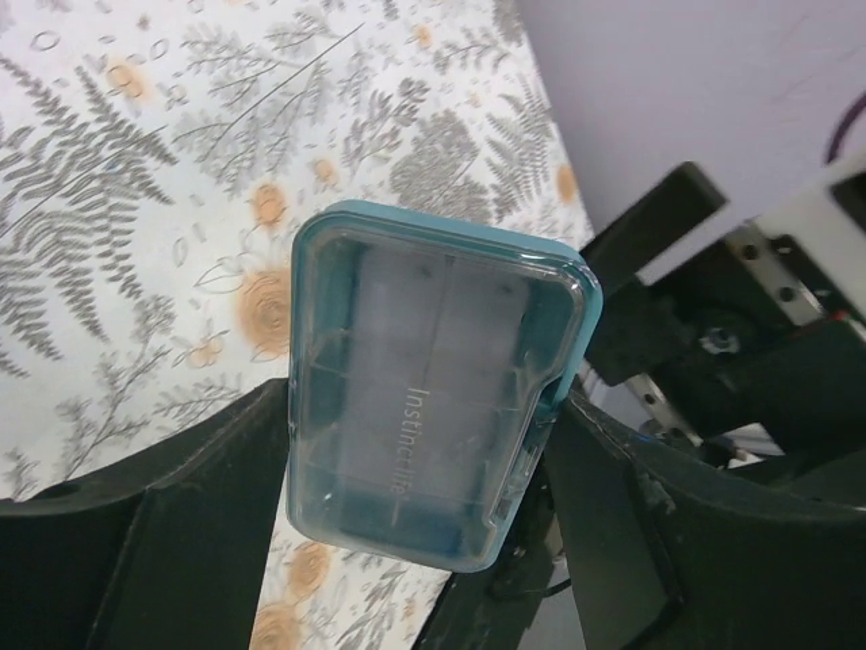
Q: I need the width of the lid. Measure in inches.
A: A gripper closing on the lid needs an opening of about 2.5 in.
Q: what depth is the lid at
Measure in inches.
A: The lid has a depth from the camera of 4.6 in.
